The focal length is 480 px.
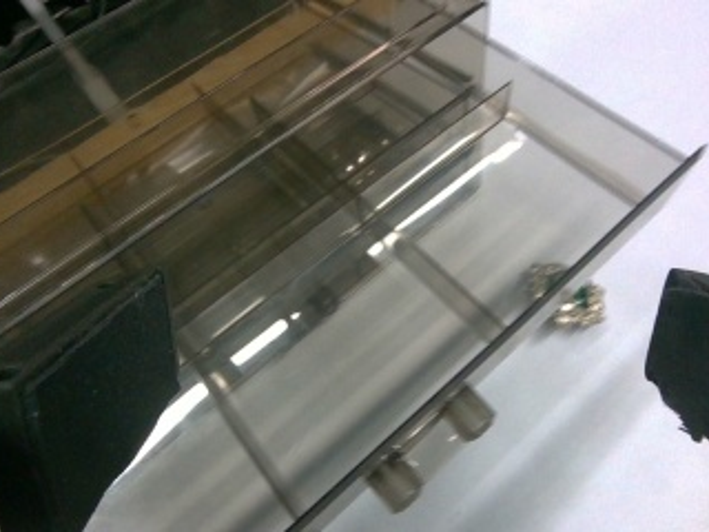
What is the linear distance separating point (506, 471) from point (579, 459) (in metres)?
0.029

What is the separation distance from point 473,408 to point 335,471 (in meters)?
0.100

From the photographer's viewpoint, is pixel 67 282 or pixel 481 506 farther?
pixel 481 506

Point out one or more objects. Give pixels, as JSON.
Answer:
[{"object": "green stone", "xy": [577, 307]}]

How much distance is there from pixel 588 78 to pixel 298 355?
0.777ft

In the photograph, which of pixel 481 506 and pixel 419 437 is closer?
pixel 419 437

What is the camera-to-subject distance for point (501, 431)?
0.195 meters

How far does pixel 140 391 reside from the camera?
76mm

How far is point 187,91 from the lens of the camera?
0.821ft

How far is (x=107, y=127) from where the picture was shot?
0.775 feet

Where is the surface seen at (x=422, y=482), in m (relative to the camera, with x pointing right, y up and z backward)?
(0.016, -0.052, -0.116)

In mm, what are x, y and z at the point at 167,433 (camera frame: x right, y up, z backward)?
(-84, -75, -217)

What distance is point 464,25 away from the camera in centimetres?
17.0

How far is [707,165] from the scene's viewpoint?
24.1 centimetres

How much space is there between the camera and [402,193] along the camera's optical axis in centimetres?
21.2

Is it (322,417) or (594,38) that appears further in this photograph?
(594,38)

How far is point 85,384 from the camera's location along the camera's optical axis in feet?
0.212

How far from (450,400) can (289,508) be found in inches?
4.34
